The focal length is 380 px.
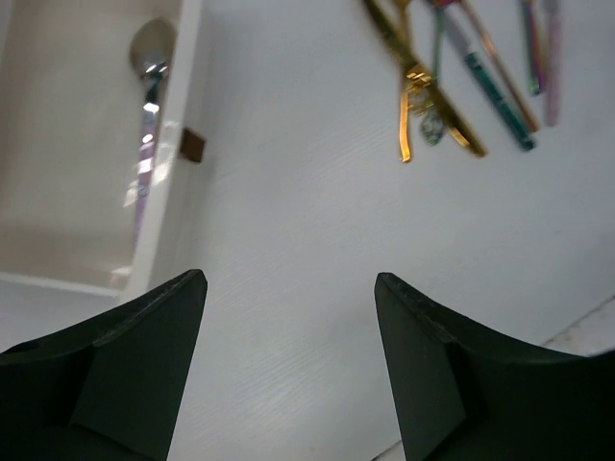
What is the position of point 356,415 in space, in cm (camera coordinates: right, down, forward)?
(5.1, 17.1, 35.8)

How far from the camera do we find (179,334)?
0.395ft

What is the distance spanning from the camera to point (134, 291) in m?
0.26

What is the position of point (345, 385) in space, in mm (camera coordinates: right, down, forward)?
(40, 142, 356)

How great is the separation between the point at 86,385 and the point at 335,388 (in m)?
0.32

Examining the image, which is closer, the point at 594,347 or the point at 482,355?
the point at 482,355

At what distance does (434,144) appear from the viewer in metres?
0.37

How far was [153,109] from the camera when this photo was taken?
0.33m

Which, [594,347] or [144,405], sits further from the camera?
[594,347]

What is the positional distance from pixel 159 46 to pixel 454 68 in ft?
0.91

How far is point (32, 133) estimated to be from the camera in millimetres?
313

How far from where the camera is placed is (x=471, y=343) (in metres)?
0.08

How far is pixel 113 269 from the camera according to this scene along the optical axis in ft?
1.08

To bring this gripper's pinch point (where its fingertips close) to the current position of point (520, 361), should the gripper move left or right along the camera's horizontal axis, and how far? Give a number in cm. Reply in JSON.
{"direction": "right", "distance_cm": 3.9}

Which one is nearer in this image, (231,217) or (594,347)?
(231,217)

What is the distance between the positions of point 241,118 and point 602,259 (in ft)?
1.32

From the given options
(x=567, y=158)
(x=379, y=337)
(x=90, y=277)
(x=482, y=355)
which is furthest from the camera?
(x=567, y=158)

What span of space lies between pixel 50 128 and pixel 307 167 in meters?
0.22

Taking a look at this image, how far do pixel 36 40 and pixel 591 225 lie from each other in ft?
1.83

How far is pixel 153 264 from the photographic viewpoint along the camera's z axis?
26.1cm

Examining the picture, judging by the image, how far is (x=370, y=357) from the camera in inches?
14.17

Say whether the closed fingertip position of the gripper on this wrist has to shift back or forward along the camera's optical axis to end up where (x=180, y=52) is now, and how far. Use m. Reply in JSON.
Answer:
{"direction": "forward", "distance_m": 0.114}

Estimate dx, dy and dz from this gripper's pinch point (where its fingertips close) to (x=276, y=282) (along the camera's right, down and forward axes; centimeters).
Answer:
(-2.0, 2.6, 19.8)

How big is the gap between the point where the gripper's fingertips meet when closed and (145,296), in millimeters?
56

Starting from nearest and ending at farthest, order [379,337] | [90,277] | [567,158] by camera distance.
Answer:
[90,277] → [379,337] → [567,158]

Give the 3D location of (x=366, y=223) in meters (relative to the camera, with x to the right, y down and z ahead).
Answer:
(0.060, -0.013, 0.360)

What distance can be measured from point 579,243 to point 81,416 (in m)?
0.46
